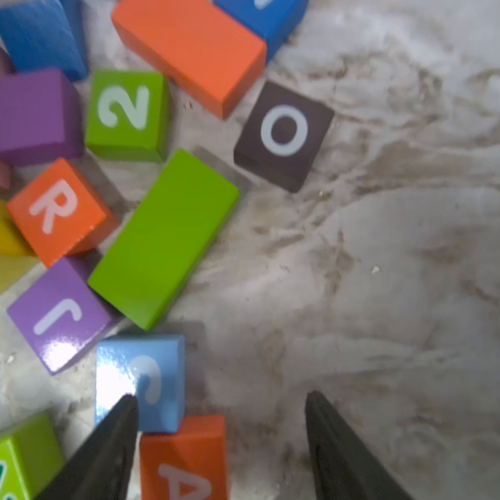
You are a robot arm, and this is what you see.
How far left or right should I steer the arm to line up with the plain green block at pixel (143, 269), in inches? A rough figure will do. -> 1 to the left
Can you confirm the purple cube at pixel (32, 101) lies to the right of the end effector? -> nope
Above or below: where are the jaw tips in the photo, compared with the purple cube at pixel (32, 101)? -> below
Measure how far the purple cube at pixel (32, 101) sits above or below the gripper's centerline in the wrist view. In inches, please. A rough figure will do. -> 3 up
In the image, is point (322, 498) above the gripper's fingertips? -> nope
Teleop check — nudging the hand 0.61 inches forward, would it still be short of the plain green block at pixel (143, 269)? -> yep
